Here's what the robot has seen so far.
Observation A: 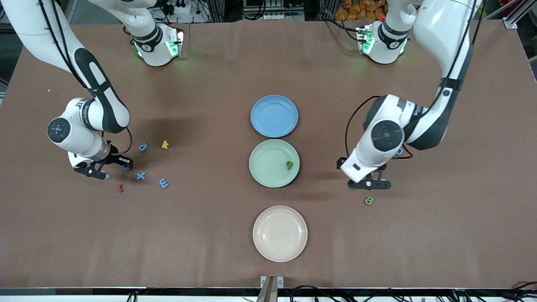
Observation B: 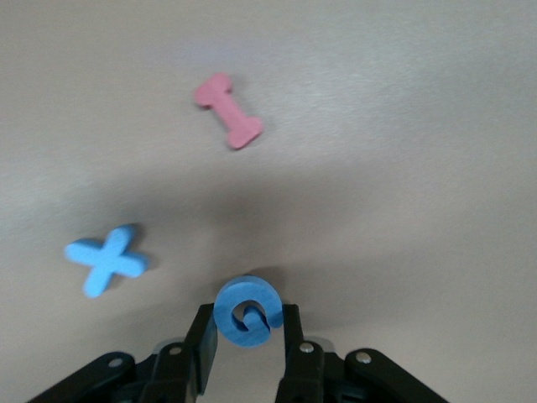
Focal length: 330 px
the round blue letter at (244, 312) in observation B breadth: 31 mm
